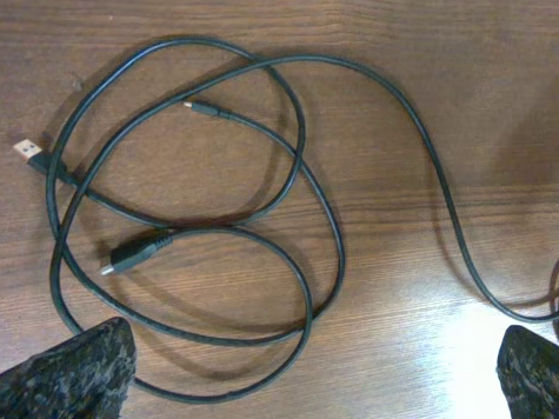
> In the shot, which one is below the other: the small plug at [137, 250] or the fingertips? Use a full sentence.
The fingertips appear below the small plug at [137, 250] in the shot.
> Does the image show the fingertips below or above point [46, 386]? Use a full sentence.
The fingertips appear above point [46, 386] in the image.
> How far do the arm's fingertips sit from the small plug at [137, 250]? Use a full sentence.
Distance from the claw tips to the small plug at [137, 250] is estimated at 8.9 inches.
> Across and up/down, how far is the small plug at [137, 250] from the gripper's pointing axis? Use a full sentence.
To center the small plug at [137, 250] on the tool axis, the gripper moves 5.4 inches left and 3.1 inches down.
